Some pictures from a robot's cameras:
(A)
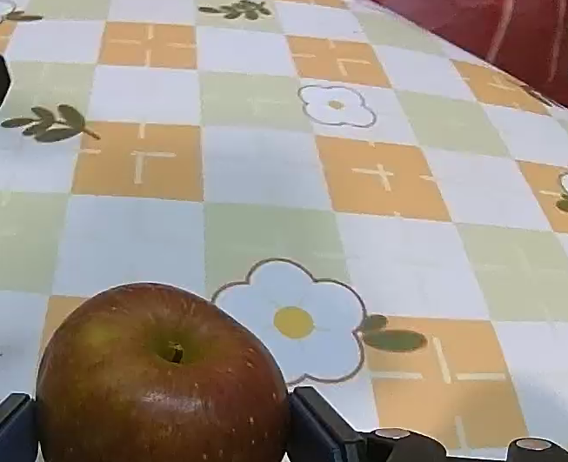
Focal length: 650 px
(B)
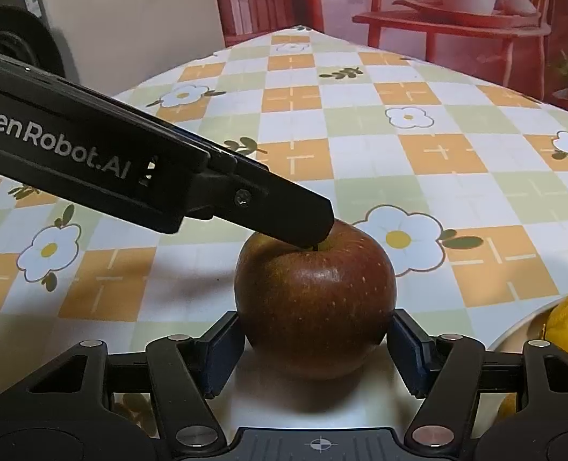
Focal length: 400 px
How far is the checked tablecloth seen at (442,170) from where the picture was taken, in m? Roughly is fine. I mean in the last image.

about 0.26m

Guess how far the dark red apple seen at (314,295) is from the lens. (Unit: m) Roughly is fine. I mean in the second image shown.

about 0.11m

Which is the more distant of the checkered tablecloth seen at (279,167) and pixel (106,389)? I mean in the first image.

the checkered tablecloth seen at (279,167)

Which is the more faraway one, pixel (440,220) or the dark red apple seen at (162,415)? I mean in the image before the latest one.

pixel (440,220)

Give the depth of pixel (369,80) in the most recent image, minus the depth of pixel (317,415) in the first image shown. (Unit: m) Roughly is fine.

0.27m

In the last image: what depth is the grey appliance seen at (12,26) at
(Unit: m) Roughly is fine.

about 0.82m

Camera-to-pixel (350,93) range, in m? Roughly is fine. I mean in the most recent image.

about 0.37m

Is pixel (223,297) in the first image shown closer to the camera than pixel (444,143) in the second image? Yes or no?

yes

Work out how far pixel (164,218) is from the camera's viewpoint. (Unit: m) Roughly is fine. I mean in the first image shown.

about 0.26m

